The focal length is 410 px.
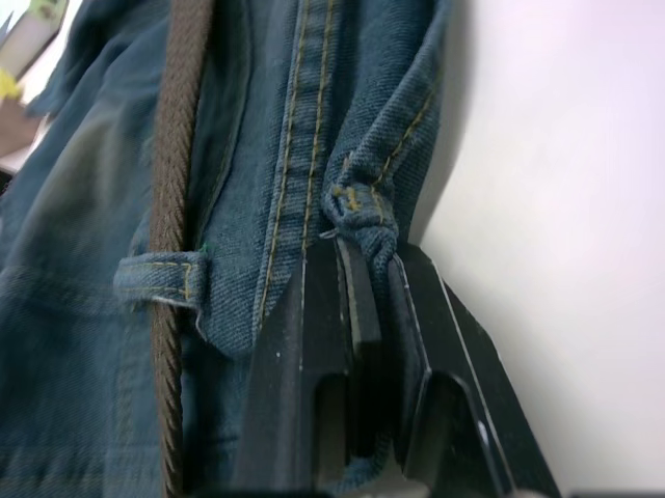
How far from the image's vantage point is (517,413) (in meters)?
0.055

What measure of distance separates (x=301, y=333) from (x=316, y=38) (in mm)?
84

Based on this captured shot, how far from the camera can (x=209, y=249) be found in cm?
11.0

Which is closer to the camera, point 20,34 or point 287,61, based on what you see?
point 287,61

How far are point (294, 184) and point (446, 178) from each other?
0.131 feet

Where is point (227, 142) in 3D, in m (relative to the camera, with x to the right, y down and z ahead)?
(-0.033, -0.034, 0.132)

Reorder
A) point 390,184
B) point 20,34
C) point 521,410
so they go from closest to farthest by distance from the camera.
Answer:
point 521,410
point 390,184
point 20,34

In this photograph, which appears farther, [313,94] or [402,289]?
[313,94]

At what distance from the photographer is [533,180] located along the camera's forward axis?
0.301ft

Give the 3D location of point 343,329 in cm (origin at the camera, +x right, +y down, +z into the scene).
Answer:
(0.2, 1.2, 6.2)

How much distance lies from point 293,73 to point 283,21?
0.083 ft

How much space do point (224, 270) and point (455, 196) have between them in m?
0.061

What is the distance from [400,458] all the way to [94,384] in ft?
0.370

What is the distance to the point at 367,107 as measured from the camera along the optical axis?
0.098 meters

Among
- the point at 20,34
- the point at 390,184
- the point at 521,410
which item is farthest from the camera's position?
the point at 20,34

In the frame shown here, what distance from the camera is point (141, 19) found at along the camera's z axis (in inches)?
10.55

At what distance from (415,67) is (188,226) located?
7.6 centimetres

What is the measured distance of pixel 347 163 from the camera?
9.5 cm

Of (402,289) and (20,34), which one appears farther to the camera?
(20,34)

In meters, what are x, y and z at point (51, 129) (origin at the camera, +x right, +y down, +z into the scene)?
(-0.198, -0.085, 0.286)

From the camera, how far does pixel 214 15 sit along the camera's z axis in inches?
6.11

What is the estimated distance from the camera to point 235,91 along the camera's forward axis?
14.0cm

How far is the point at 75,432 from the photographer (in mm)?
127
